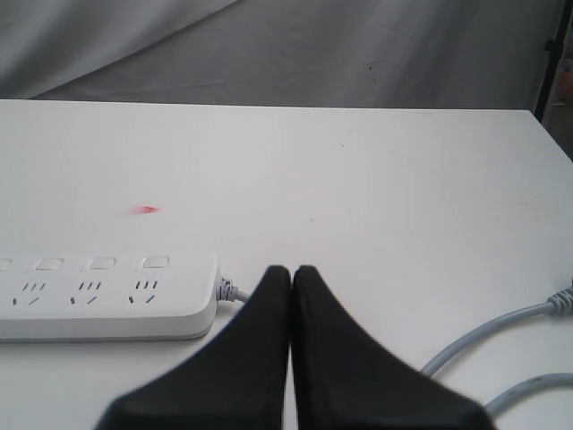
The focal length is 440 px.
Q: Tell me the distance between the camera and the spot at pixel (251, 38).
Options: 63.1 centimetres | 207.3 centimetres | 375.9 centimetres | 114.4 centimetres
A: 114.4 centimetres
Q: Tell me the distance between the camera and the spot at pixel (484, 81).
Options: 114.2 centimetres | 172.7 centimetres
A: 114.2 centimetres
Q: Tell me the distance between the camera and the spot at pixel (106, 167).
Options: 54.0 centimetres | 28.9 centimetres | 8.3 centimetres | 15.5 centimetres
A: 54.0 centimetres
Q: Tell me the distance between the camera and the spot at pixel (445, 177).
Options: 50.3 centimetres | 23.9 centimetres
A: 50.3 centimetres
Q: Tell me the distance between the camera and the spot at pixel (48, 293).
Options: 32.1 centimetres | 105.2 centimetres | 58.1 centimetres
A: 32.1 centimetres
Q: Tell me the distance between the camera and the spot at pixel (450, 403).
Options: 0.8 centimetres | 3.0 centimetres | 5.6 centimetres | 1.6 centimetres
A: 5.6 centimetres
